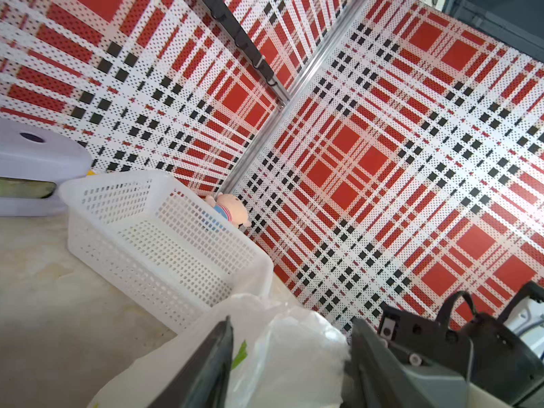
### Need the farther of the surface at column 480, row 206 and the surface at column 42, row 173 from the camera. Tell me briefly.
Looks like the surface at column 480, row 206.

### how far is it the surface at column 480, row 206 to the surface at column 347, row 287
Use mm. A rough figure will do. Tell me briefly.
approx 446 mm

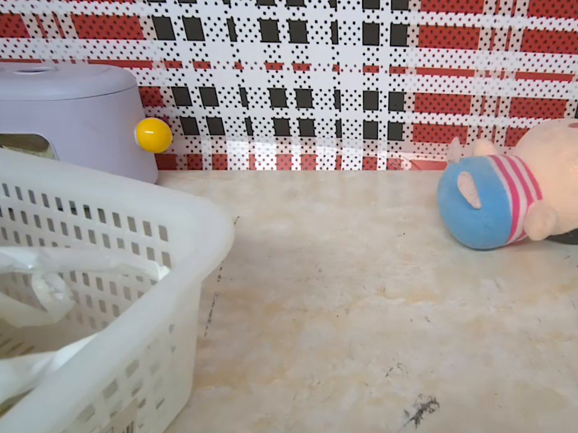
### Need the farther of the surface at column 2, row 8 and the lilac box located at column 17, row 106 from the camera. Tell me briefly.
Looks like the surface at column 2, row 8.

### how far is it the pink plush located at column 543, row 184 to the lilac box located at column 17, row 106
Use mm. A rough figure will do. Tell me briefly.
approx 443 mm

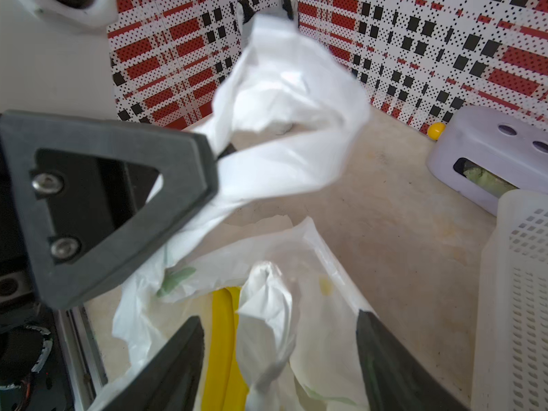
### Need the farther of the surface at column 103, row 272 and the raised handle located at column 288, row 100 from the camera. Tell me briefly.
Looks like the surface at column 103, row 272.

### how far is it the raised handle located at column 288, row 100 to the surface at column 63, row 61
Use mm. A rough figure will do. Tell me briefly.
approx 121 mm

